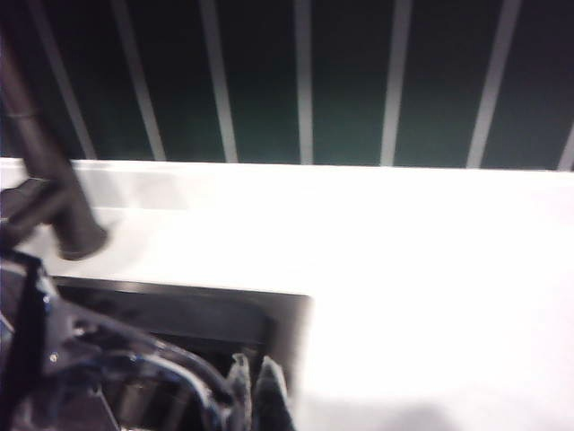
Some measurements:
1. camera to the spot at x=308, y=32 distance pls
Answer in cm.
33.3 centimeters.
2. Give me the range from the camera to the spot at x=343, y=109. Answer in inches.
14.4 inches.
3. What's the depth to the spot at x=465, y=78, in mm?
333 millimeters.
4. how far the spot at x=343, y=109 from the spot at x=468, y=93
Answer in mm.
104 millimeters.
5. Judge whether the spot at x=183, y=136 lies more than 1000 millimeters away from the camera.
No.
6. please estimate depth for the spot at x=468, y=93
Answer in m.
0.339 meters.
